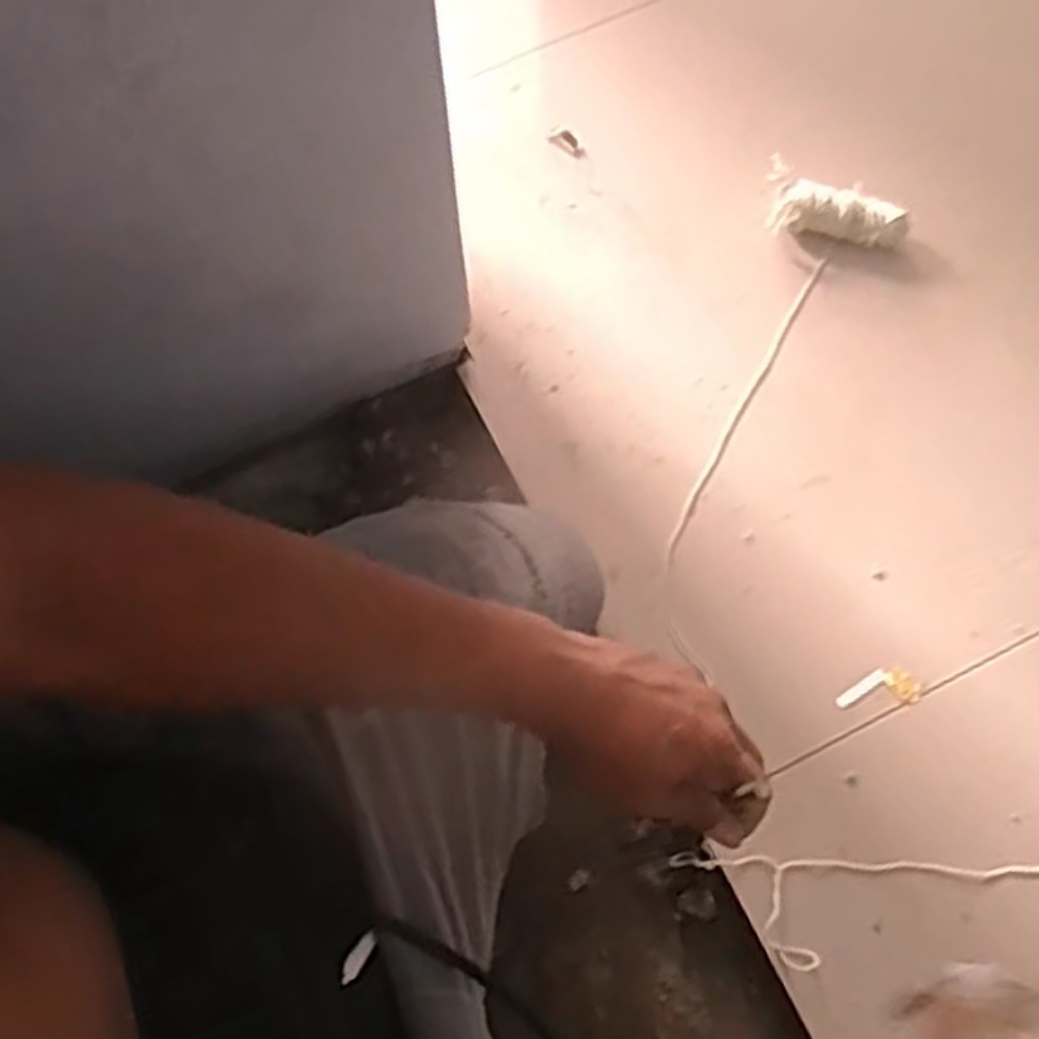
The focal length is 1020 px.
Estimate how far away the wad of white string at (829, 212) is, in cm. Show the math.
Endpoints: (772, 200), (908, 230)
Actual span: about 10.6 cm
Span in pixels = sqrt((908 - 772)^2 + (230 - 200)^2) = 139 px
Distance from the camera = focal length * actual span / span in pixels = 1020 * 10.6 / 139 = 77.8 cm
